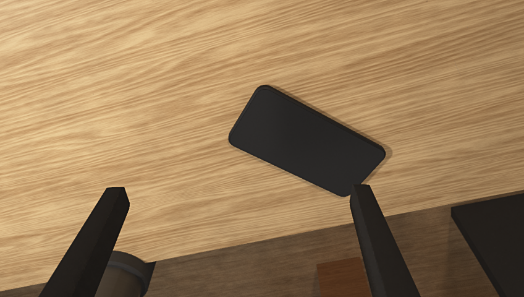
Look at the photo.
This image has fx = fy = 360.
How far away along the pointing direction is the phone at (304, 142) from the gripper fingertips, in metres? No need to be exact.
0.22 metres in the pointing direction.
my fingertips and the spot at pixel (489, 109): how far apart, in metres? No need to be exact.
That's about 0.34 metres.
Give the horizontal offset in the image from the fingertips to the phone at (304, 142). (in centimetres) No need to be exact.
Best guess: 5 centimetres right.
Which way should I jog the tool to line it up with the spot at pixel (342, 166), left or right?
Hmm, right.
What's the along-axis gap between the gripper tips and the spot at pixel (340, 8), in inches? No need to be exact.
Looks like 9 inches.
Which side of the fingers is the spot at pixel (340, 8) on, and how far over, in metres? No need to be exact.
Close to 0.07 metres right.
